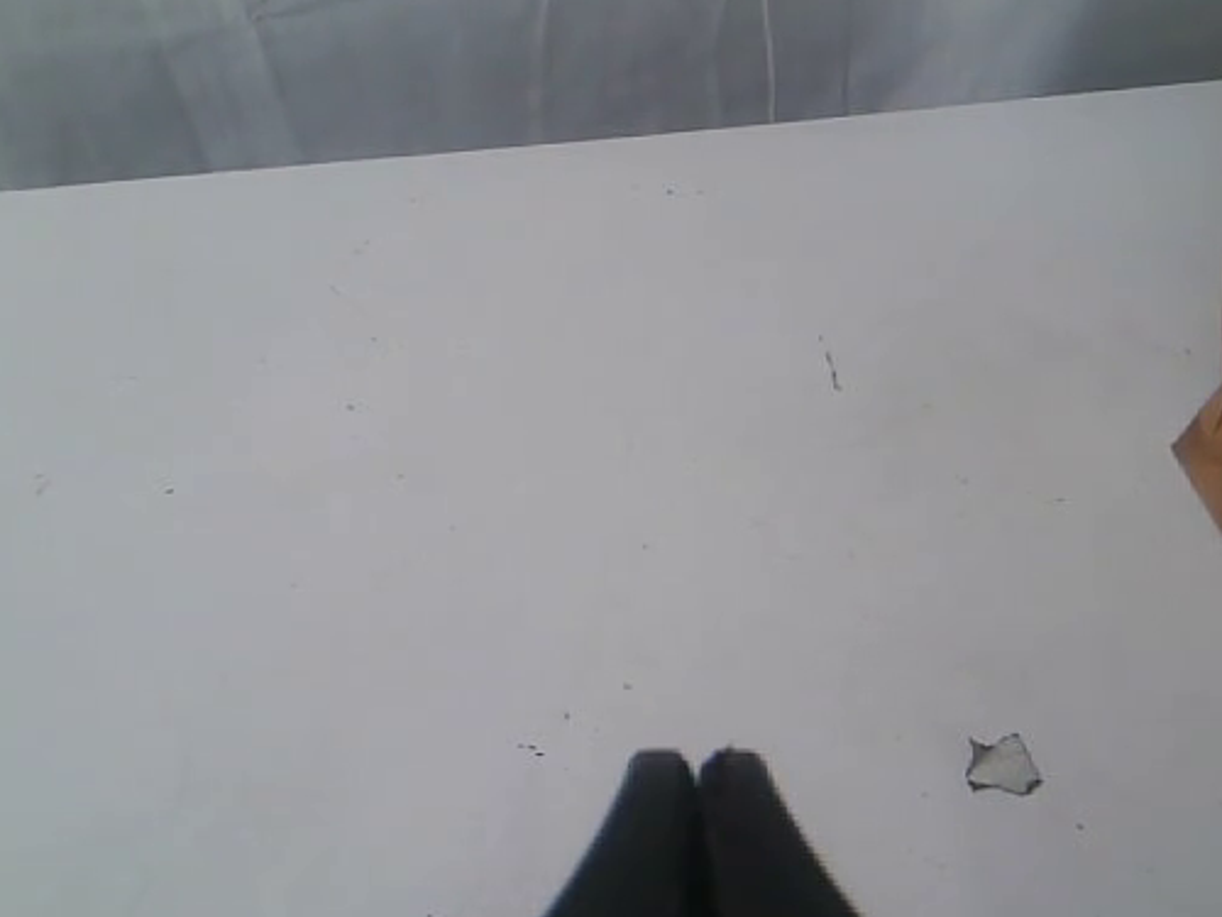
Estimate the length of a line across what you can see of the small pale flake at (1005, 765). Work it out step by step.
True size ≈ 1.9 cm
Opposite edges: (969, 765), (1035, 765)
Size in the image = 1035 − 969 = 66 px
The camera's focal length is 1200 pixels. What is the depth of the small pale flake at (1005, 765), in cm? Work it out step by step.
Distance from the camera = focal length × true size ÷ size in the image = 1200 × 1.9 ÷ 66 = 34.5 cm
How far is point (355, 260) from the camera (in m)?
0.604
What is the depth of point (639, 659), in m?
0.390
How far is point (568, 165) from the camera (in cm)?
67.5
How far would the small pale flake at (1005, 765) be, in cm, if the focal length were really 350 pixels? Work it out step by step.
Distance from the camera = focal length × true size ÷ size in the image = 350 × 1.9 ÷ 66 = 10.1 cm
